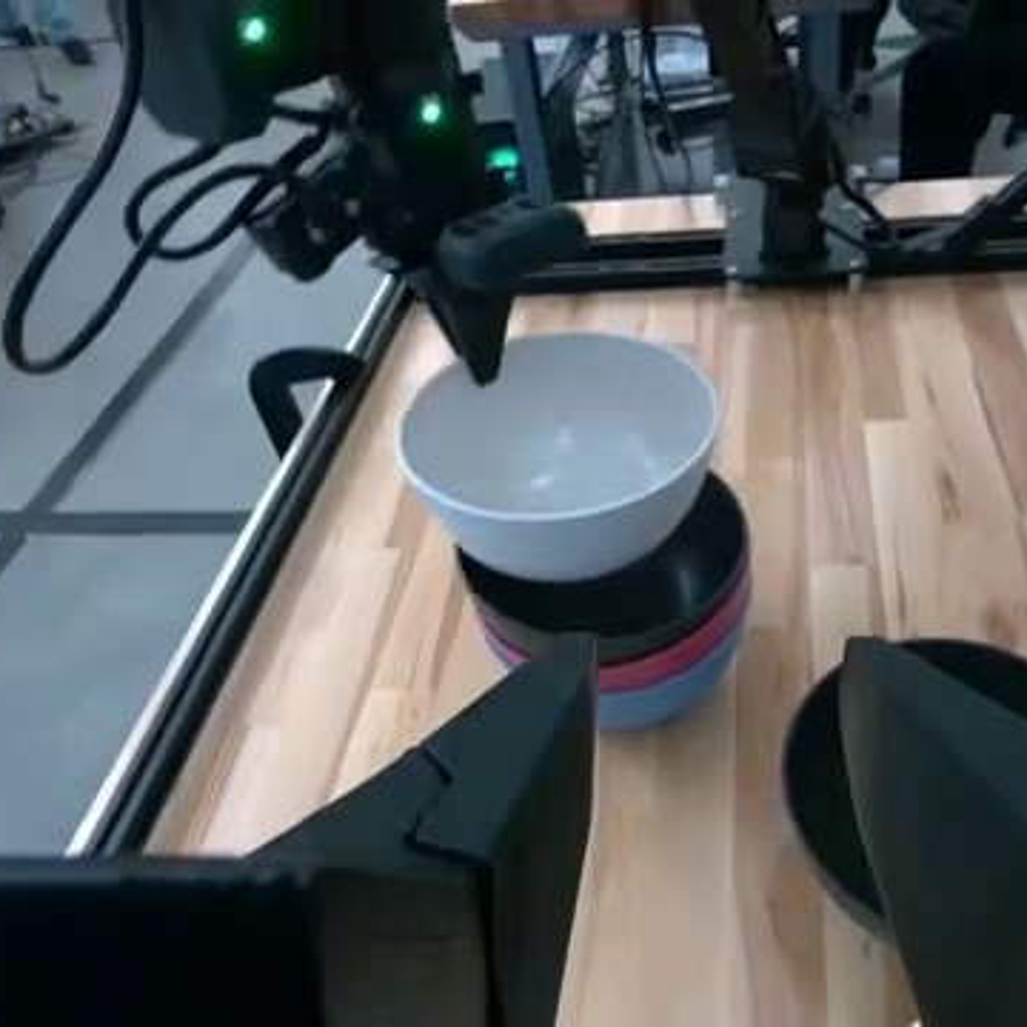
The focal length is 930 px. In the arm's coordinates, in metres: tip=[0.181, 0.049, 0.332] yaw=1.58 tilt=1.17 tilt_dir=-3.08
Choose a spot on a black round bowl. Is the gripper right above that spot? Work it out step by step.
Black round bowl: at (997, 671)
Going straight down, the gripper lands: below the picture
Gap right in the picture ≈ 0.125 m
Gap up in the picture ≈ 0.213 m
Picture right, in the arm's axes = (cos(yaw), sin(yaw)) = (cos(1.58), sin(1.58)) = (-0.009, 1.000)
Picture up, in the arm's axes = (-sin(yaw), cos(yaw)) = (-1.000, -0.009)
Move = gap right × picture right + gap up × picture up = 0.125 × (-0.009, 1.000) + 0.213 × (-1.000, -0.009) = (-0.214, 0.123) m
Goal = tip + move = (0.181, 0.049) + (-0.214, 0.123) = (-0.033, 0.172) m
Distance to move = √((-0.214)² + 0.123²) = 0.247 m
Lined up (within 0.02 m)? 0.247 ≥ 0.02, so no
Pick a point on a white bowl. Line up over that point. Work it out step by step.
White bowl: at (552, 457)
Going straight down, the gripper lands: below the picture
Gap right in the picture ≈ -0.087 m
Gap up in the picture ≈ 0.306 m
Picture right, in the arm's axes = (cos(yaw), sin(yaw)) = (cos(1.58), sin(1.58)) = (-0.009, 1.000)
Picture up, in the arm's axes = (-sin(yaw), cos(yaw)) = (-1.000, -0.009)
Move = gap right × picture right + gap up × picture up = -0.087 × (-0.009, 1.000) + 0.306 × (-1.000, -0.009) = (-0.305, -0.090) m
Goal = tip + move = (0.181, 0.049) + (-0.305, -0.090) = (-0.124, -0.041) m
Distance to move = √((-0.305)² + (-0.090)²) = 0.318 m
Lined up to begin with (within 0.02 m)? 0.318 ≥ 0.02, so no
